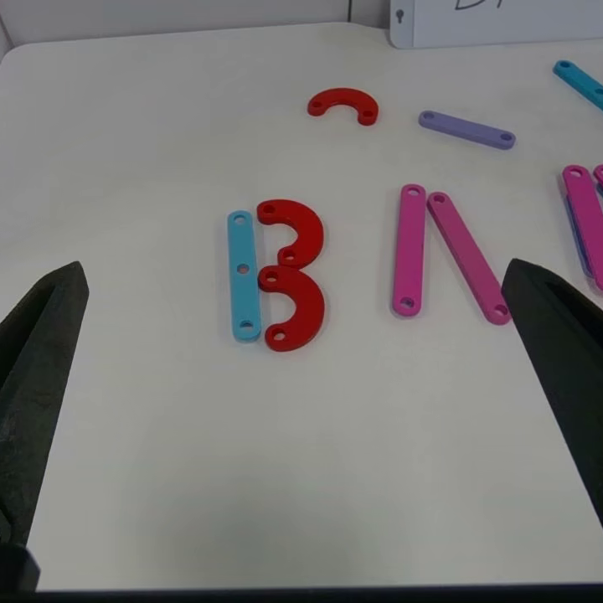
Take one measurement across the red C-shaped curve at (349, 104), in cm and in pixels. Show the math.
Real size ≈ 6.5 cm
Edges: (311, 98), (378, 110)
Size in pixels = √((378 - 311)² + (110 - 98)²) = 68 px
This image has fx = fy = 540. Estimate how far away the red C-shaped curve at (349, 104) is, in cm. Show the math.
Depth = focal length · real size / size in pixels = 540 · 6.5 / 68 = 51.6 cm
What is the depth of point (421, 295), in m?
0.372
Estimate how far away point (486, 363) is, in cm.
35.0
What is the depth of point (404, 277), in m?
0.383
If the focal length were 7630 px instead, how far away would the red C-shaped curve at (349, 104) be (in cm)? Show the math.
Depth = focal length · real size / size in pixels = 7630 · 6.5 / 68 = 729.3 cm
